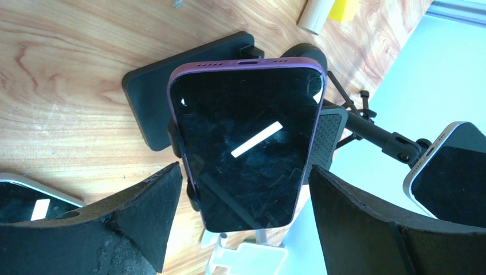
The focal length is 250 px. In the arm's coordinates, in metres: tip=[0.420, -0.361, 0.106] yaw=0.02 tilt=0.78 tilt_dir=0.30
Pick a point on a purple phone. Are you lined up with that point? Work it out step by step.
Purple phone: at (245, 103)
Spot straight below the gripper: (245, 168)
Gap right in the image ≈ -0.009 m
Gap up in the image ≈ 0.053 m
Image right, in the arm's axes = (cos(yaw), sin(yaw)) = (cos(0.02), sin(0.02)) = (1.000, 0.020)
Image up, in the arm's axes = (-sin(yaw), cos(yaw)) = (-0.020, 1.000)
Move = gap right × image right + gap up × image up = -0.009 × (1.000, 0.020) + 0.053 × (-0.020, 1.000) = (-0.010, 0.053) m
New position = tip + move = (0.420, -0.361) + (-0.010, 0.053) = (0.410, -0.308) m
Length of the move = √((-0.010)² + 0.053²) = 0.054 m
Lined up (within 0.02 m)? 0.054 ≥ 0.02, so no
